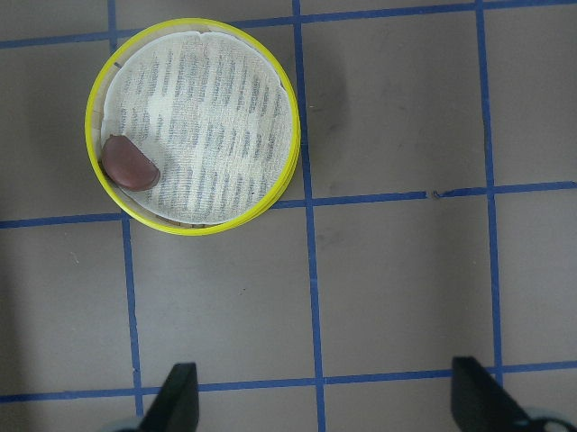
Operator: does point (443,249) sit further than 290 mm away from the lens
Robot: yes
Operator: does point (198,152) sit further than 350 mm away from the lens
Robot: yes
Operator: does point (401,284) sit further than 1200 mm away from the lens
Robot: no
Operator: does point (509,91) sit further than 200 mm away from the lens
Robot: yes
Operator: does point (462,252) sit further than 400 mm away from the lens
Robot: yes
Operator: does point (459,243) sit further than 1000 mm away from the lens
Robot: no
